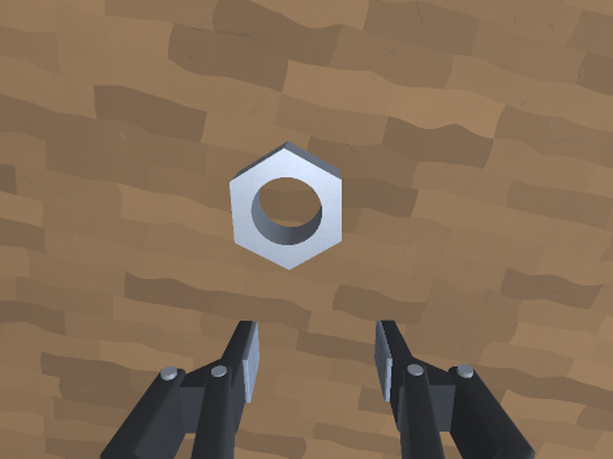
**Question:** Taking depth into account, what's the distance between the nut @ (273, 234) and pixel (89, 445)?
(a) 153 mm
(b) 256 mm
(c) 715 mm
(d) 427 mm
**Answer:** a

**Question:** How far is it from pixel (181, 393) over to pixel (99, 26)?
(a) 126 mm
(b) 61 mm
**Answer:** a

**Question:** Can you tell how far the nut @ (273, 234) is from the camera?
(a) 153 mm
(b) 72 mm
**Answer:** a

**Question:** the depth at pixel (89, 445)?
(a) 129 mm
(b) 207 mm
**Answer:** b

